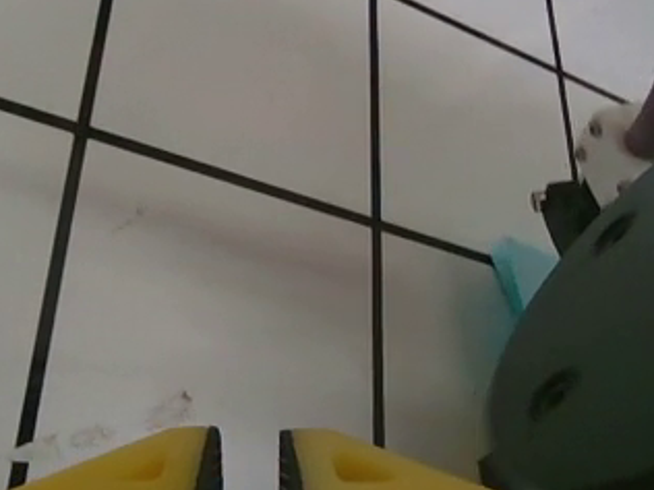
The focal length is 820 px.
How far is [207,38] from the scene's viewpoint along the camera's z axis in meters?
0.253

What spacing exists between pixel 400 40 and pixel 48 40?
0.452ft

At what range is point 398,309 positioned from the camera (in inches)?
10.27

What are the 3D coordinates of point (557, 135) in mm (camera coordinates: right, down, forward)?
(93, -45, 342)

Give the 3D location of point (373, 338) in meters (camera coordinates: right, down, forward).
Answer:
(0.013, 0.027, 0.252)

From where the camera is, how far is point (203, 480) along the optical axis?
79 millimetres

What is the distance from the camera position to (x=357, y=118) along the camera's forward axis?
0.914 ft

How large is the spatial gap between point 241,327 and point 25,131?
7.8 cm

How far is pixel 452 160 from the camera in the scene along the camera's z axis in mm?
300

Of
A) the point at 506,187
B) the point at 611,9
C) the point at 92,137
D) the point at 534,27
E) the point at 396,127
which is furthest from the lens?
the point at 611,9

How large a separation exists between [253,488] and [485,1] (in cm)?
22.9

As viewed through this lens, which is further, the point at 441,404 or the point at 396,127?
the point at 396,127

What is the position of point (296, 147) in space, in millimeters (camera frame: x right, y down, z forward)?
(-10, -31, 259)

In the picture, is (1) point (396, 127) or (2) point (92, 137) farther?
(1) point (396, 127)

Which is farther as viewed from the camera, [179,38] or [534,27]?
[534,27]

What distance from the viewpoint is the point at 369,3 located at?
11.92 inches

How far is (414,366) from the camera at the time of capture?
0.844 feet

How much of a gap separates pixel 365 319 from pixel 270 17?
0.345 ft

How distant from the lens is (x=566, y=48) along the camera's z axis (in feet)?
1.212

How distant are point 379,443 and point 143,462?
0.540 feet

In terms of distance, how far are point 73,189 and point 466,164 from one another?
151 mm

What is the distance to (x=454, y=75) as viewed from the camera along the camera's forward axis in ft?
1.040

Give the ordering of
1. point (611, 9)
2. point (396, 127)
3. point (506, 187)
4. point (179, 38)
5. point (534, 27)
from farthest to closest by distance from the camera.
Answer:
point (611, 9), point (534, 27), point (506, 187), point (396, 127), point (179, 38)
